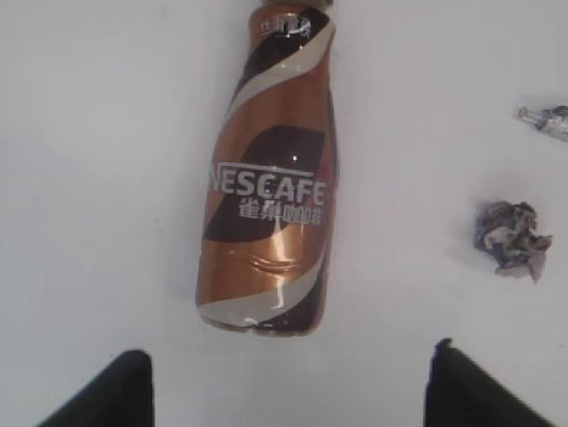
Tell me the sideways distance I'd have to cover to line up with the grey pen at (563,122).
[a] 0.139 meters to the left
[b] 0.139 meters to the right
b
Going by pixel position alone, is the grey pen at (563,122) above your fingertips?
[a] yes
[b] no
a
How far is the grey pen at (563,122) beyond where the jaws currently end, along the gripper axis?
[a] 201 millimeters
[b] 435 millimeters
a
